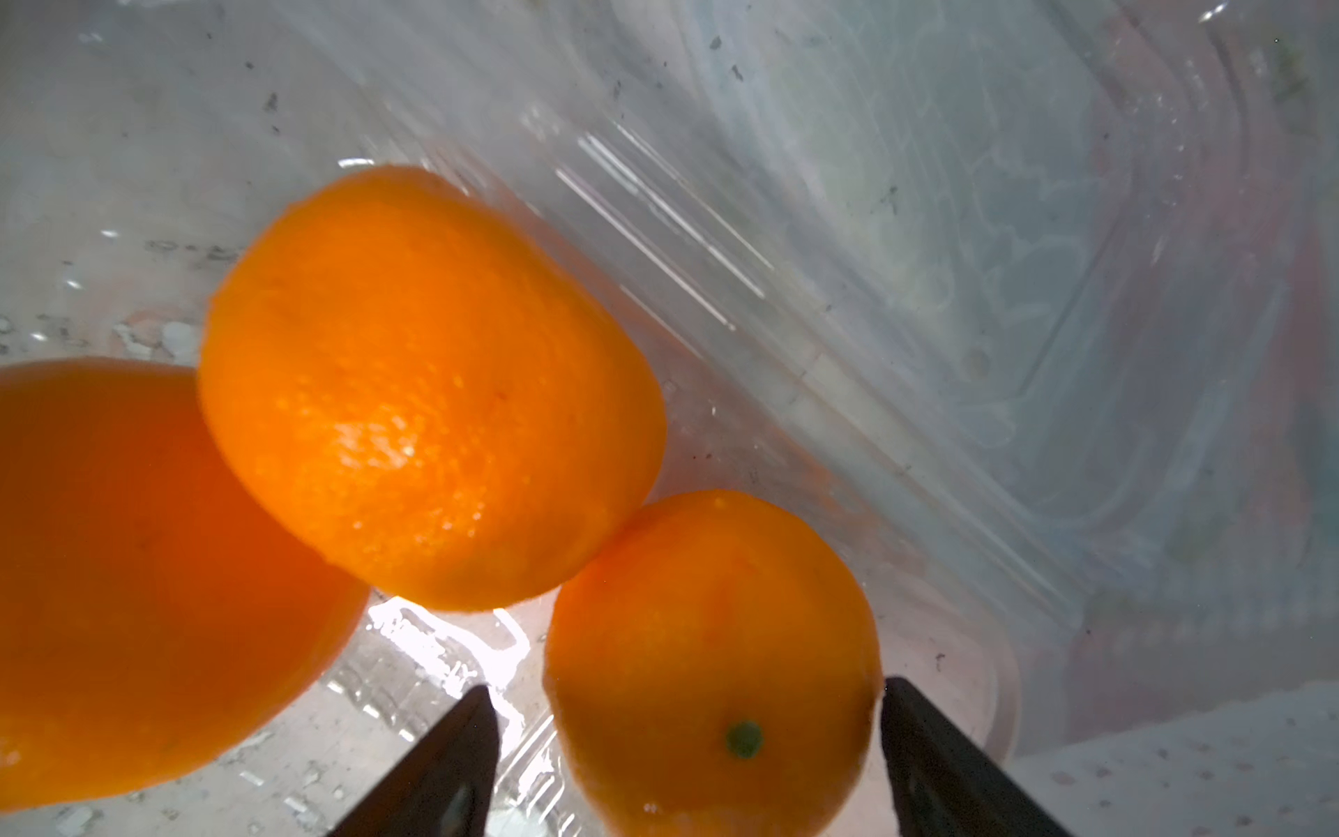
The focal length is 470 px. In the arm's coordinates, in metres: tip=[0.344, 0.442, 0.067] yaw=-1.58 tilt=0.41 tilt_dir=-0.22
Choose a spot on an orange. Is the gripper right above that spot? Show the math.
Orange: at (713, 681)
Where the gripper would land: (677, 698)
Gap right in the image ≈ 0.006 m
Gap up in the image ≈ 0.009 m
Image right, in the arm's axes = (cos(yaw), sin(yaw)) = (cos(-1.58), sin(-1.58)) = (-0.009, -1.000)
Image up, in the arm's axes = (-sin(yaw), cos(yaw)) = (1.000, -0.009)
Move = gap right * image right + gap up * image up = 0.006 * (-0.009, -1.000) + 0.009 * (1.000, -0.009) = (0.009, -0.006) m
Target = tip + move = (0.344, 0.442) + (0.009, -0.006) = (0.353, 0.436) m
Distance to move = sqrt(0.009^2 + (-0.006)^2) = 0.011 m
Lined up (within 0.02 m)? 0.011 < 0.02, so yes
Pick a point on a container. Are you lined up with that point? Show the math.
Container: at (946, 236)
Where the gripper would land: (677, 698)
Gap right in the image ≈ 0.086 m
Gap up in the image ≈ 0.103 m
Image right, in the arm's axes = (cos(yaw), sin(yaw)) = (cos(-1.58), sin(-1.58)) = (-0.009, -1.000)
Image up, in the arm's axes = (-sin(yaw), cos(yaw)) = (1.000, -0.009)
Move = gap right * image right + gap up * image up = 0.086 * (-0.009, -1.000) + 0.103 * (1.000, -0.009) = (0.102, -0.087) m
Target = tip + move = (0.344, 0.442) + (0.102, -0.087) = (0.446, 0.355) m
Distance to move = sqrt(0.102^2 + (-0.087)^2) = 0.134 m
Lined up (within 0.02 m)? 0.134 >= 0.02, so no
